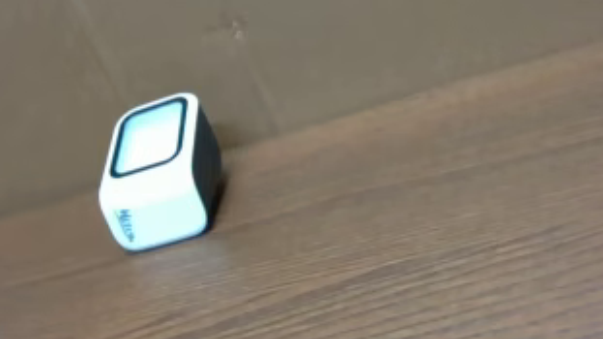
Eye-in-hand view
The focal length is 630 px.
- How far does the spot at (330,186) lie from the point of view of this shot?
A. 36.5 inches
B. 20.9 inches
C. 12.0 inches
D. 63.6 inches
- B.
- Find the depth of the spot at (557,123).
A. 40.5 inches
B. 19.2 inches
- B.
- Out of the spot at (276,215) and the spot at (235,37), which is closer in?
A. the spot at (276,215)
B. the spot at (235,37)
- A.
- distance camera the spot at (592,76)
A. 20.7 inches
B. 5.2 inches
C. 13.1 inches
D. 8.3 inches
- A.
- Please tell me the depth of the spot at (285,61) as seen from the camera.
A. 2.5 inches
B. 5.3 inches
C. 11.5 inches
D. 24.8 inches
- D.
